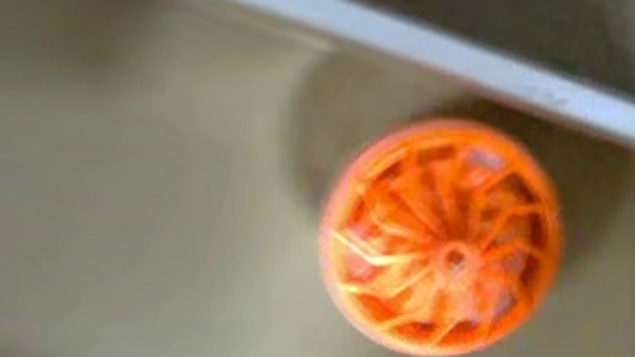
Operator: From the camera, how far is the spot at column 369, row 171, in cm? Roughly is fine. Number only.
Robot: 14
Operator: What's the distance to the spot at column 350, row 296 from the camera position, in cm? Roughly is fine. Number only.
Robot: 14
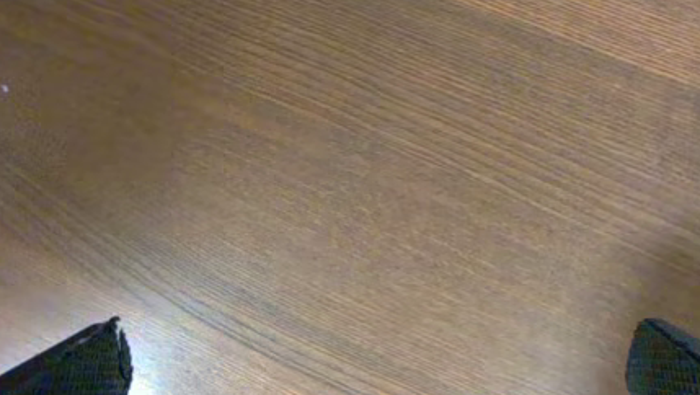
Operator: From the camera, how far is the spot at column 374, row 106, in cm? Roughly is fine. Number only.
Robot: 35
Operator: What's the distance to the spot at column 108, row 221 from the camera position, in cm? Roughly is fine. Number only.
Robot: 40
